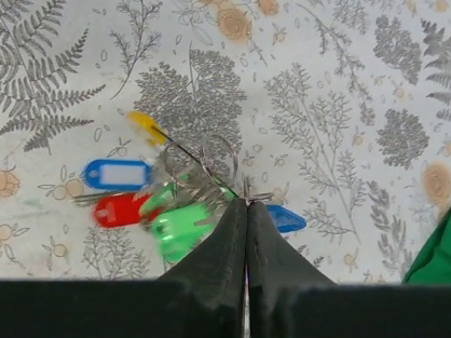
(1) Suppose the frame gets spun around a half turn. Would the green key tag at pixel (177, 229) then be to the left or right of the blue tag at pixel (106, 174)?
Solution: Left.
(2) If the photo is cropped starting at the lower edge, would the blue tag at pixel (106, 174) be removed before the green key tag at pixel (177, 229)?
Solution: No.
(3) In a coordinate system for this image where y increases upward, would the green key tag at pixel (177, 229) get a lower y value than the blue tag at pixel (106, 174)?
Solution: Yes.
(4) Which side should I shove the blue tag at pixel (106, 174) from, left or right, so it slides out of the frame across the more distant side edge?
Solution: Left.
